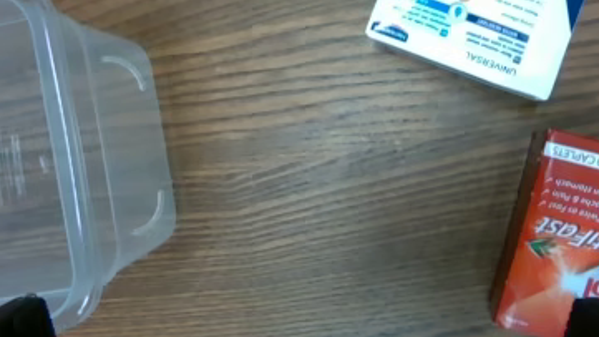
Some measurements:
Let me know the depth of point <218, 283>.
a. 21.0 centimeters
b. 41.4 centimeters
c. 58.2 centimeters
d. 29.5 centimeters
d
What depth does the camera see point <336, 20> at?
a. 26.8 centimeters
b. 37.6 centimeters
a
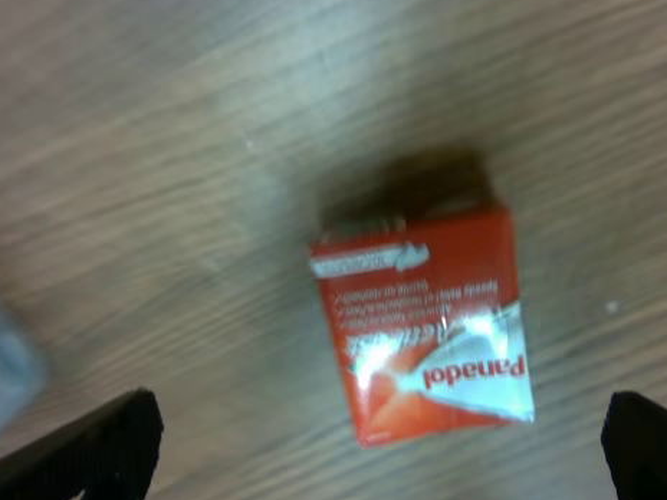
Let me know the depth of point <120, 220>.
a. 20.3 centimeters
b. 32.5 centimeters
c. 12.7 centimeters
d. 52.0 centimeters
a
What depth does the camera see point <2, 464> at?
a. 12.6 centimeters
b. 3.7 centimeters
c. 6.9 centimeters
c
